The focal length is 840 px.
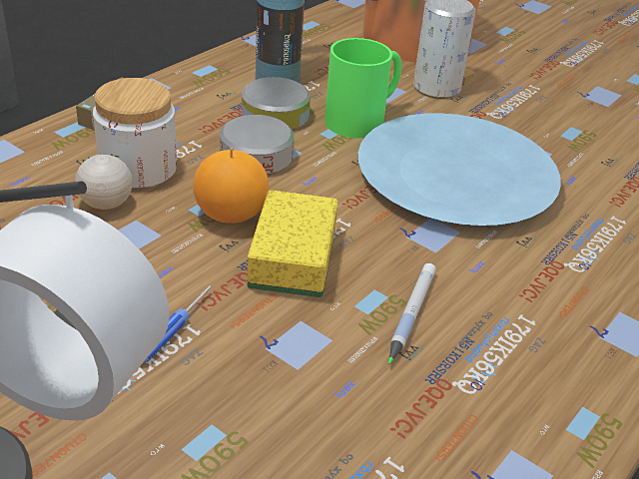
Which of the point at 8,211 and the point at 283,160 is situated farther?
the point at 283,160

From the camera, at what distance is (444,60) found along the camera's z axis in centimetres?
109.8

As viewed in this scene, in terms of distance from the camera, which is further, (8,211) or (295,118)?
(295,118)

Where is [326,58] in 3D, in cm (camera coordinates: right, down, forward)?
(1.1, -26.0, 120.9)

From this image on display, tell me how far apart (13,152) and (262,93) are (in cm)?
29.6

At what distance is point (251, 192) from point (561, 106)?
51.7 centimetres

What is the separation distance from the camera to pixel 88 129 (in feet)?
3.327

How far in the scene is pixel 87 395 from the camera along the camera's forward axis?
403mm

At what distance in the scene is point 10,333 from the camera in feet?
1.393

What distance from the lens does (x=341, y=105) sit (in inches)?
40.10

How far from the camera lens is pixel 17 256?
364 mm

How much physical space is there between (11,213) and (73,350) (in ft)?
1.594

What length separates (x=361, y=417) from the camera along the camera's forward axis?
69.2 centimetres

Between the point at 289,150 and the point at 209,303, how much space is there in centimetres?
24.6

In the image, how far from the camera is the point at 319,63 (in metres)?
1.195

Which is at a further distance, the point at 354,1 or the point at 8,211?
the point at 354,1

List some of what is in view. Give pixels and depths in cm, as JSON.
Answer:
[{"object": "can", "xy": [277, 100], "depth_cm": 103.0}, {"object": "sponge", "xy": [293, 243], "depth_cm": 80.2}]

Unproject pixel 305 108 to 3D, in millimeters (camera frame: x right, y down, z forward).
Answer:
(-18, -161, 1037)
